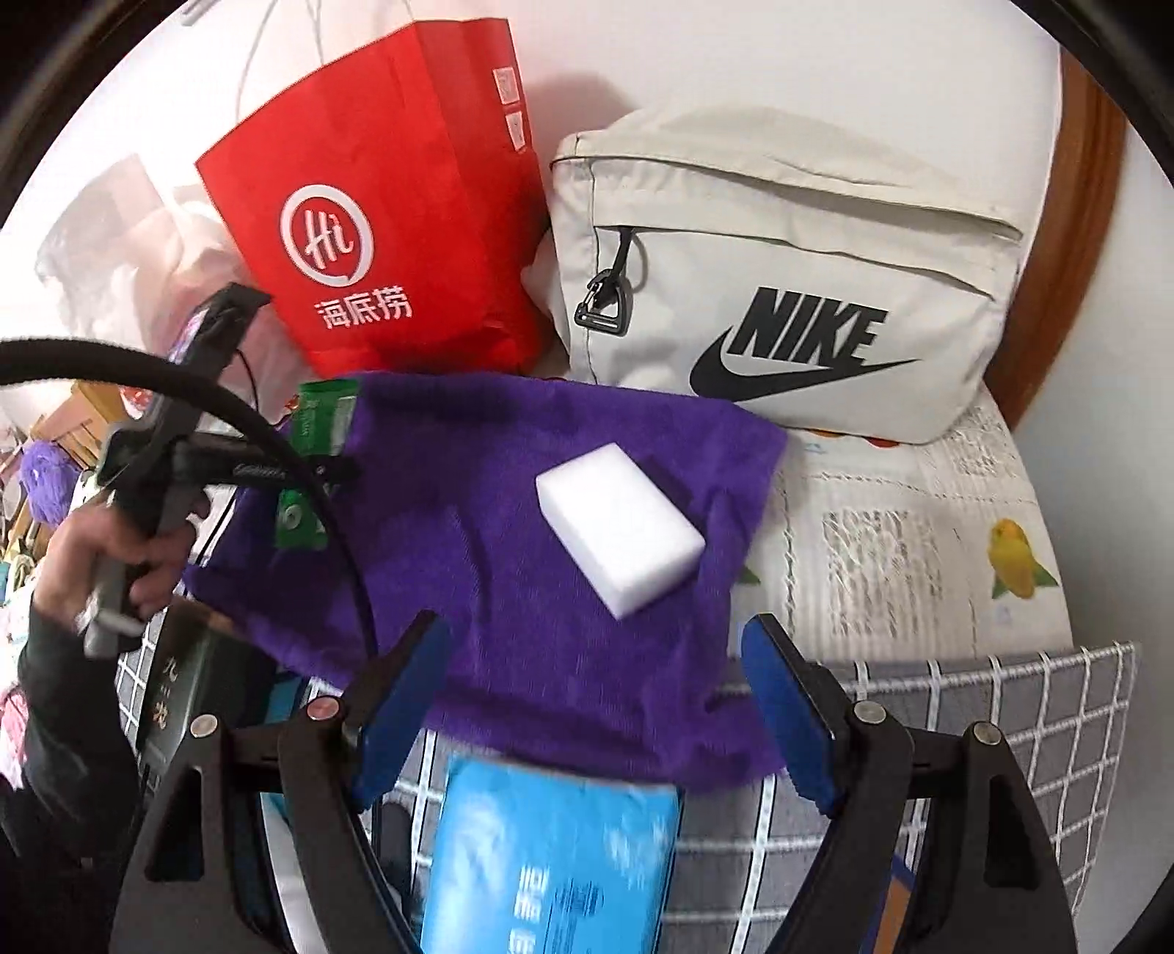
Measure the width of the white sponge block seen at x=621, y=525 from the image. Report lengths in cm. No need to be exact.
My estimate is 5 cm.
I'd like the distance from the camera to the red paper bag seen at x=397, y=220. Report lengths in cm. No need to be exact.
Around 22 cm.
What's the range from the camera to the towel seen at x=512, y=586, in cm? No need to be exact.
Roughly 24 cm.
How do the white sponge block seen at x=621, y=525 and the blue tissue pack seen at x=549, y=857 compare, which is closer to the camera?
Going with the blue tissue pack.
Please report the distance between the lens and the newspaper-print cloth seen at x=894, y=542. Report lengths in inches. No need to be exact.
9 in.
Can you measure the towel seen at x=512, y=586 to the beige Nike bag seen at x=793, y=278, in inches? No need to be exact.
About 9 in apart.
